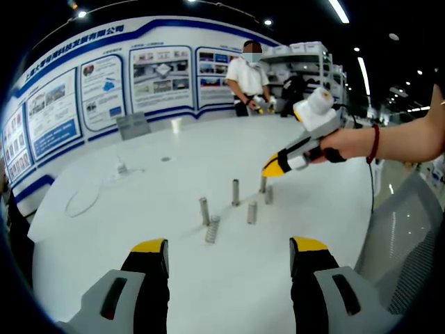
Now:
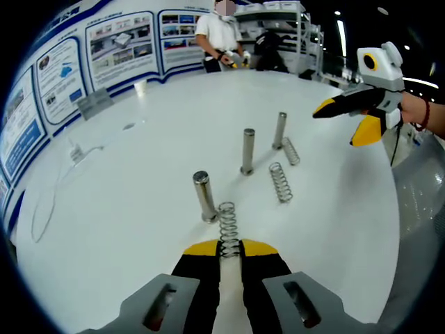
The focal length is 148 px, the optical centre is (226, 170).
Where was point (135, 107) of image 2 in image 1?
[171, 142]
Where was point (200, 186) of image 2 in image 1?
[202, 203]
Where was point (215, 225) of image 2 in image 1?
[206, 229]
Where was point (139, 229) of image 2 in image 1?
[165, 223]
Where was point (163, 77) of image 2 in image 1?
[197, 113]
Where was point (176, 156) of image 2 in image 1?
[196, 188]
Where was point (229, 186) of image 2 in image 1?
[222, 210]
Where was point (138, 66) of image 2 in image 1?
[175, 98]
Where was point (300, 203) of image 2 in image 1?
[261, 226]
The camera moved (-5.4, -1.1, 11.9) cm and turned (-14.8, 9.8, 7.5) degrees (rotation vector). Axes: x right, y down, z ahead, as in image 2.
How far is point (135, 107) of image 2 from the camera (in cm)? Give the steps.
Match in image 1: (171, 142)
Lens distortion: too large to triangulate
Depth by eye ≈ 46.4 cm
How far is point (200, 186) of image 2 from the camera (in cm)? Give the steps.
Match in image 1: (202, 203)
Lens distortion: small
Corrected for the turn = (202, 203) rotated by (14.8, -9.8, -7.5) degrees = (178, 169)
Parallax in x = 178 - 200 = -22 px
Pixels from centre = 178 - 226 = -48 px
Depth = (focal length · move right - pixels from centre · move ahead) / parallax = (148 · (-5.4) - (-48) · 11.9) / (-22) = (-799.2 - (-571.2)) / (-22) = -228 / (-22) = 10.4 cm
